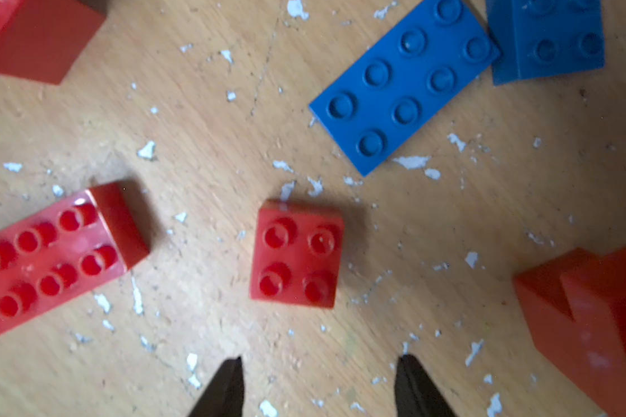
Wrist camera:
**Question:** What is the small red square brick's position relative to the fingertips, in the tool frame, in inches? Digits only. Positive means right and up and forward.
**Answer:** -0.2, 0.0, 1.7

